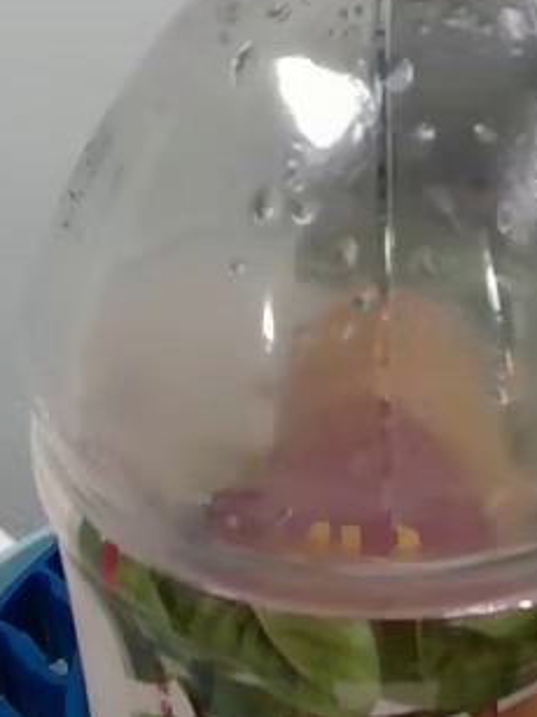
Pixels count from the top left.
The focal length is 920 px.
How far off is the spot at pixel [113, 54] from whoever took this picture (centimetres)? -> 152.7 centimetres
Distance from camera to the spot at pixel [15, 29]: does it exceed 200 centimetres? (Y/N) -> N
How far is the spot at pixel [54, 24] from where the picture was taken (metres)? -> 1.443 metres
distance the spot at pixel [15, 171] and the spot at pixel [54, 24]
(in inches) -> 9.6 inches
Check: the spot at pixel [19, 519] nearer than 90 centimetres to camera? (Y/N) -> N
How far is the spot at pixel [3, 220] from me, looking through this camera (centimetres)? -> 149.4 centimetres
